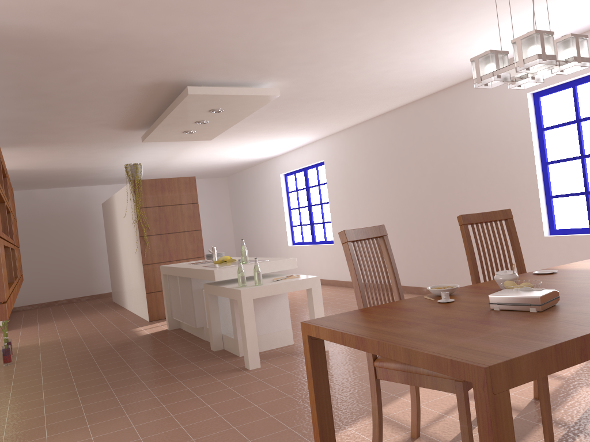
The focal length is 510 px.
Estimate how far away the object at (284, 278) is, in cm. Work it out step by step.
Endpoints: (272, 280), (295, 275)
Actual size ≈ 20.8 cm
Size in pixels = √((295 - 272)² + (280 - 275)²) = 24 px
Distance from the camera = focal length × actual size / size in pixels = 510 × 20.8 / 24 = 442.0 cm
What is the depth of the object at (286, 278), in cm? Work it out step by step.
Endpoints: (273, 279), (300, 275)
Actual size ≈ 24.6 cm
Size in pixels = √((300 - 273)² + (279 - 275)²) = 27 px
Distance from the camera = focal length × actual size / size in pixels = 510 × 24.6 / 27 = 464.7 cm
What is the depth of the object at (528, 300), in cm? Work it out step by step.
Endpoints: (489, 300), (559, 300)
Actual size ≈ 24.2 cm
Size in pixels = 559 - 489 = 70 px
Distance from the camera = focal length × actual size / size in pixels = 510 × 24.2 / 70 = 176.3 cm
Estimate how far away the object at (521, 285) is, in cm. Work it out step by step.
Endpoints: (501, 284), (541, 284)
Actual size ≈ 15.8 cm
Size in pixels = 541 - 501 = 40 px
Distance from the camera = focal length × actual size / size in pixels = 510 × 15.8 / 40 = 201.4 cm
